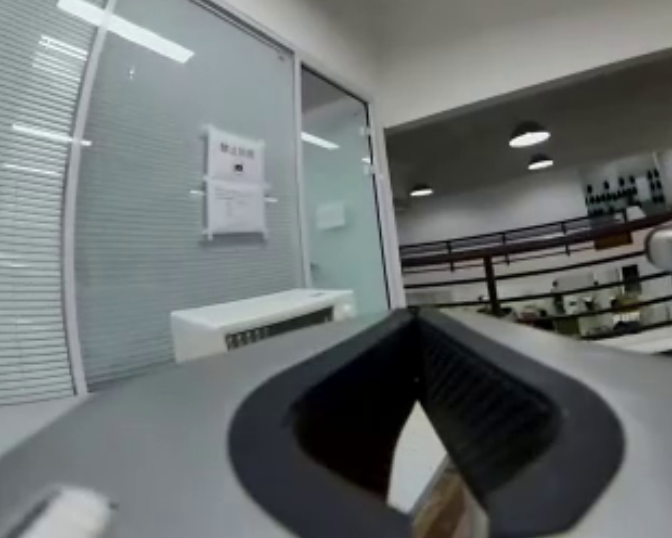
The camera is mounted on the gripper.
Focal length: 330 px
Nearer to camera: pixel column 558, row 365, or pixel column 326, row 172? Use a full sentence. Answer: From the camera's viewpoint, the closer of pixel column 558, row 365 and pixel column 326, row 172 is pixel column 558, row 365.
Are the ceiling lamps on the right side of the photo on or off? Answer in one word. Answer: On
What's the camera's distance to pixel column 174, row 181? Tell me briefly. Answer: The scene depth at pixel column 174, row 181 is 120 cm.
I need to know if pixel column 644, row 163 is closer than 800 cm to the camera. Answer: yes
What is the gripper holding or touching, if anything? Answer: It isn't clear whether the gripper is holding anything, but a white and brown shape can be seen through the opening between its dark parts.
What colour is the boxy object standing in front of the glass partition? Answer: The boxy object is white.
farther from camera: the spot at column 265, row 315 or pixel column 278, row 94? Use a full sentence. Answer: As for the spot at column 265, row 315 and pixel column 278, row 94, the farther away is pixel column 278, row 94.
